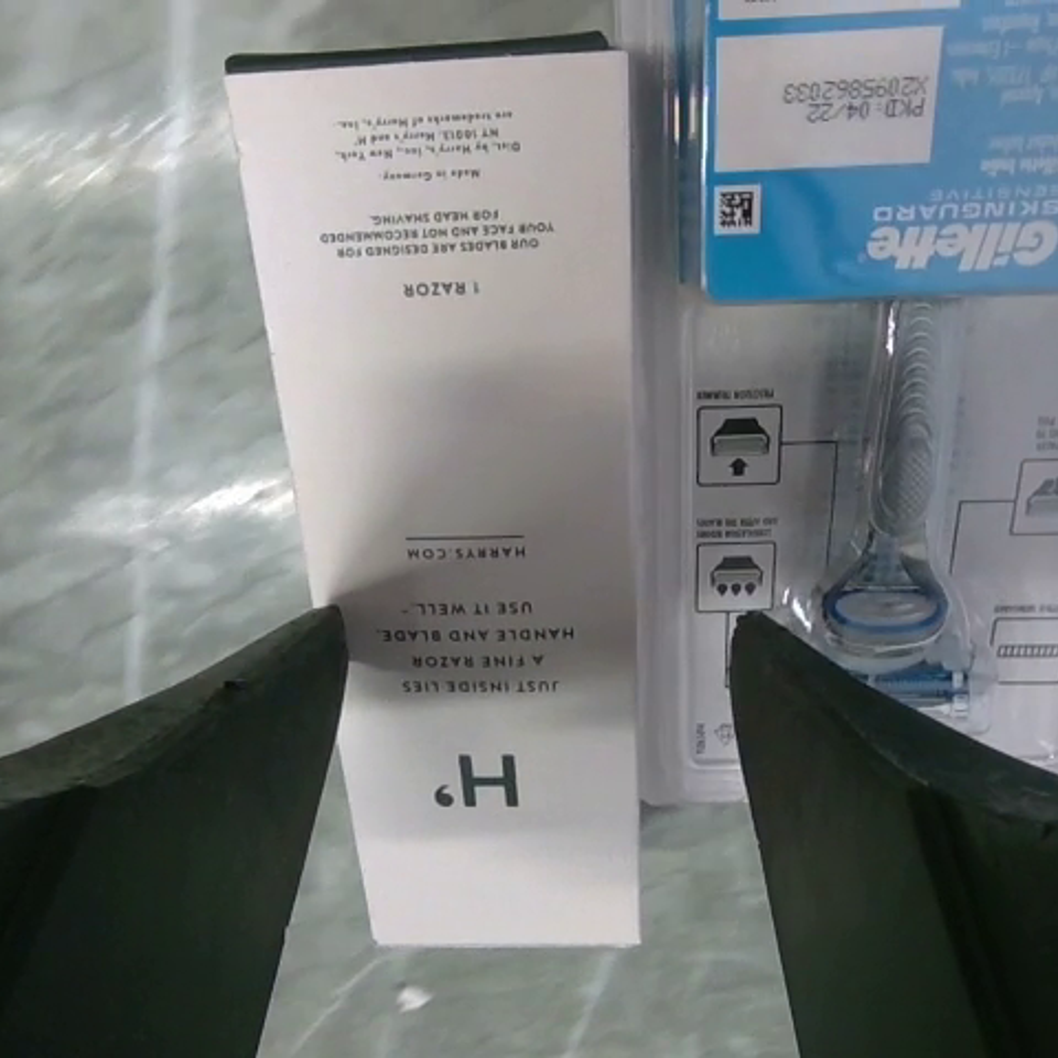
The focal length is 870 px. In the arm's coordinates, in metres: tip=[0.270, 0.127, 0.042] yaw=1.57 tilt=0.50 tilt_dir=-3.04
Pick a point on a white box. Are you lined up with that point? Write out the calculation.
White box: pixel (441, 203)
Where the gripper would land: (532, 631)
Gap right in the picture ≈ -0.010 m
Gap up in the picture ≈ 0.069 m
Picture right, in the arm's axes = (cos(yaw), sin(yaw)) = (cos(1.57), sin(1.57)) = (0.001, 1.000)
Picture up, in the arm's axes = (-sin(yaw), cos(yaw)) = (-1.000, 0.001)
Move = gap right × picture right + gap up × picture up = -0.010 × (0.001, 1.000) + 0.069 × (-1.000, 0.001) = (-0.069, -0.010) m
Target = tip + move = (0.270, 0.127) + (-0.069, -0.010) = (0.201, 0.117) m
Length of the move = √((-0.069)² + (-0.010)²) = 0.070 m
Lined up (within 0.02 m)? 0.070 ≥ 0.02, so no
